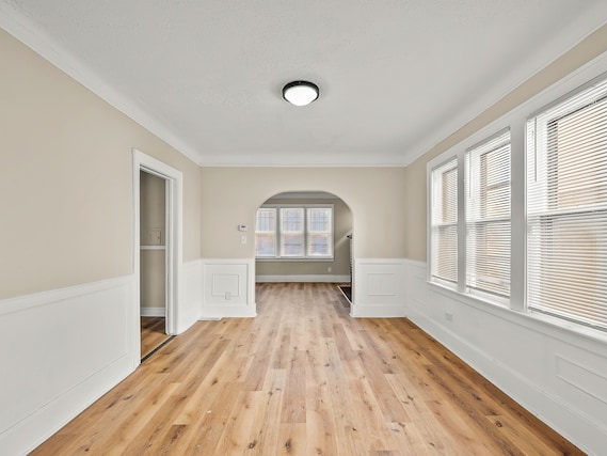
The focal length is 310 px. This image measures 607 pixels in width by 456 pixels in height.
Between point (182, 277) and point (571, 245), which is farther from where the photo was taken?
point (182, 277)

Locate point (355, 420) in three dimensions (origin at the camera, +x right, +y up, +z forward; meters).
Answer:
(0.37, -1.34, 2.13)

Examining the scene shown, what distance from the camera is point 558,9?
1709 mm

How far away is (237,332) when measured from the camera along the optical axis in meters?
4.11

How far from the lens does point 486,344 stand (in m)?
2.73

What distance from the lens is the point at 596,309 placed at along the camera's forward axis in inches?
69.5

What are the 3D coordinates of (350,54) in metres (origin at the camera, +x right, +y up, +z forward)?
(0.33, 1.22, 2.15)

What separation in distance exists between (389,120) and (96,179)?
2.91 meters

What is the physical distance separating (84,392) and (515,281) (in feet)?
11.1

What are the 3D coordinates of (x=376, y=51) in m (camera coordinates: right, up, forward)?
(0.50, 1.22, 2.11)

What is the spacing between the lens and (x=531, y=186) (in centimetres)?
225

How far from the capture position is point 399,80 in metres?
2.52

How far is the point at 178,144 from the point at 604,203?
4225mm

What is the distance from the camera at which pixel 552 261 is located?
2.09 meters

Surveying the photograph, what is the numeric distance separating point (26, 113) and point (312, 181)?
11.8ft

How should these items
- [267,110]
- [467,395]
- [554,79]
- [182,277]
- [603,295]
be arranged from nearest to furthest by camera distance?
[603,295]
[554,79]
[467,395]
[267,110]
[182,277]

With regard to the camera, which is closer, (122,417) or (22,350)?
(22,350)

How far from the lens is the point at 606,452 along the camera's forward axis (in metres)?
1.66

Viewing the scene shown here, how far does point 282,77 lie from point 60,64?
1537mm

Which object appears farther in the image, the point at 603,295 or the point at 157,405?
the point at 157,405

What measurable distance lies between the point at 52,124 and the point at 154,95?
95cm

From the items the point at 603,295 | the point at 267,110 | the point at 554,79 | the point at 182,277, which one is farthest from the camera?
the point at 182,277

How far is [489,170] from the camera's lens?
284 centimetres
